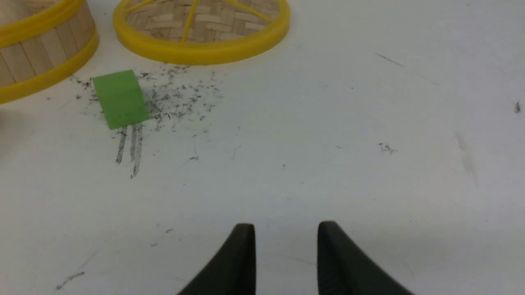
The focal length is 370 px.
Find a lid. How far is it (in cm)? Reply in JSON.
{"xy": [201, 24], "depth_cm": 41.8}
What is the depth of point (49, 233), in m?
0.248
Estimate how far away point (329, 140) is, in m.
0.320
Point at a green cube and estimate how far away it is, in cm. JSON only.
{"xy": [119, 98], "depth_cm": 31.1}
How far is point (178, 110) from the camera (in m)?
0.346
